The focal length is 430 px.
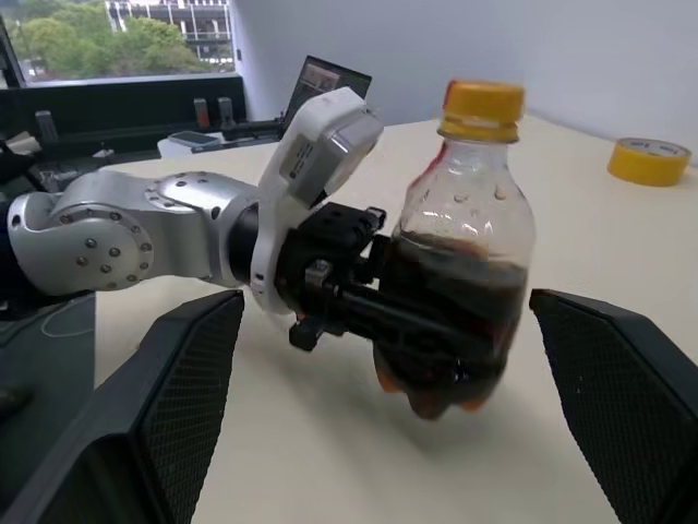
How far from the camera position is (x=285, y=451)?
0.242 m

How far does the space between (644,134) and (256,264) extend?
709 mm

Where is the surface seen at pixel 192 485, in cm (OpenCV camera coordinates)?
(-2.5, 3.8, 7.2)

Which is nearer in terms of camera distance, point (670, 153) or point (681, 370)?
point (681, 370)

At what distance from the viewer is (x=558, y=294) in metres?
0.096

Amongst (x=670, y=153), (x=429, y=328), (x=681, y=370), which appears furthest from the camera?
(x=670, y=153)

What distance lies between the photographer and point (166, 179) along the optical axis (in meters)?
0.251

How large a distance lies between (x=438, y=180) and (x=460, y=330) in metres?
0.064

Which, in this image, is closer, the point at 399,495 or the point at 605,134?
the point at 399,495

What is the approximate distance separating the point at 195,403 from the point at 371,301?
0.126 meters

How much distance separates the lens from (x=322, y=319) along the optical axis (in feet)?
0.686

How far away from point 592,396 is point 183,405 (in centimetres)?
7.2

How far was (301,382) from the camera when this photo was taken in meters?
0.280

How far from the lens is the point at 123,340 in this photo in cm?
31.2

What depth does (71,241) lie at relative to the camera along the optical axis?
0.219 meters

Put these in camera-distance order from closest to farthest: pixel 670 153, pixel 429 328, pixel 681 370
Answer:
pixel 681 370 < pixel 429 328 < pixel 670 153

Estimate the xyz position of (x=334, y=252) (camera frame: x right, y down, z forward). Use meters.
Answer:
(-0.004, -0.004, 0.206)

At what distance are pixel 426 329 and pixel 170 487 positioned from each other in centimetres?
13.3

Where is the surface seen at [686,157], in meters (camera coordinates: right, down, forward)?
(0.435, -0.130, 0.538)

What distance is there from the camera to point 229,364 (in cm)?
9.3

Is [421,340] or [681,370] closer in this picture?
[681,370]

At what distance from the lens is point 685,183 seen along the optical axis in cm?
56.7
